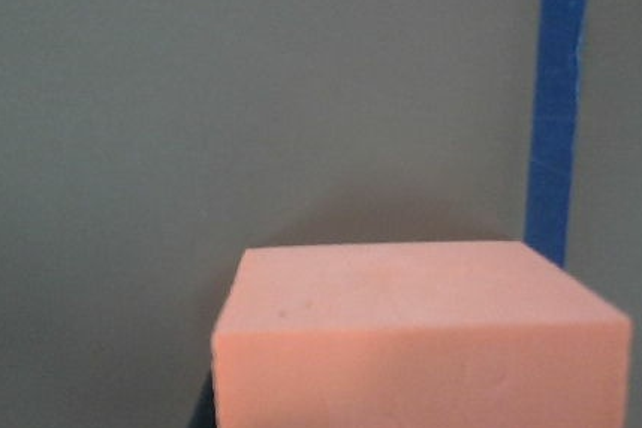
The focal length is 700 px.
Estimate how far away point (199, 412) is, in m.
0.14
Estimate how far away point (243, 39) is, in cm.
14.9
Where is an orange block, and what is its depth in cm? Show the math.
Position in the image: (421, 397)
Edges: (219, 417), (623, 417)
Apparent span = 623 − 219 = 404 px
Physical span ≈ 6.2 cm
Distance = focal length × physical span ÷ apparent span = 700 × 6.2 ÷ 404 = 10.7 cm
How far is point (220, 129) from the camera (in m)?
0.15
